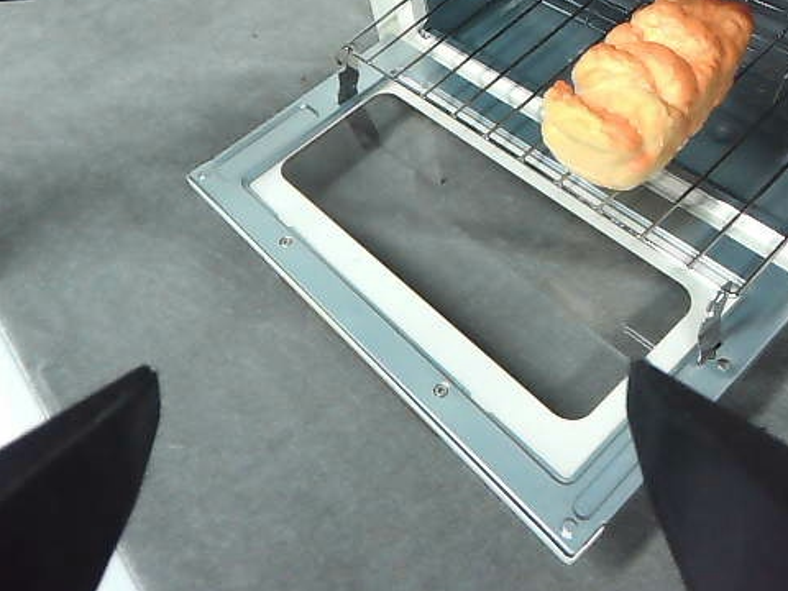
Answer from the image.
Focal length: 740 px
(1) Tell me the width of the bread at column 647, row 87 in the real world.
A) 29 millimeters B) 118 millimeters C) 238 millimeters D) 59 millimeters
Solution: D) 59 millimeters
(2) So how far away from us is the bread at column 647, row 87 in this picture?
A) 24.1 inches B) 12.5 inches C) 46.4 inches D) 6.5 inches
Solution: B) 12.5 inches
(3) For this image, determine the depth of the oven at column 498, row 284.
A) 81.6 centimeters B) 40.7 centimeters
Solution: B) 40.7 centimeters
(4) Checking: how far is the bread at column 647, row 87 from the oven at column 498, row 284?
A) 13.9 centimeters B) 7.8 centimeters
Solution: A) 13.9 centimeters
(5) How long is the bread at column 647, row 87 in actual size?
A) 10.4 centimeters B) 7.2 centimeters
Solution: A) 10.4 centimeters
